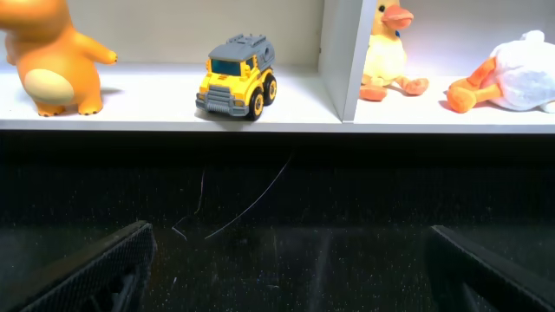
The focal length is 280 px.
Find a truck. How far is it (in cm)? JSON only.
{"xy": [238, 77], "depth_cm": 26.7}
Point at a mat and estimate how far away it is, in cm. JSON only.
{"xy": [277, 216], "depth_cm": 31.0}
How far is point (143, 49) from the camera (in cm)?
44.2
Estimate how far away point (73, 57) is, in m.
0.266
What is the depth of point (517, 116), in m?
0.307
